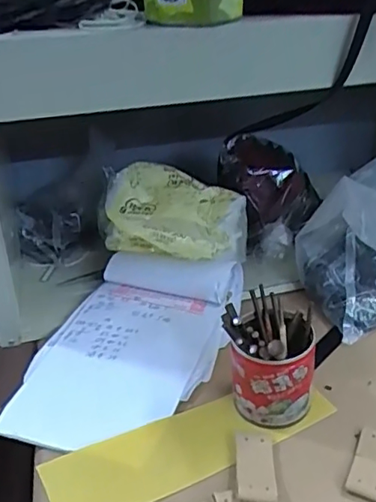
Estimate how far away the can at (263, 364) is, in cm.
44.5
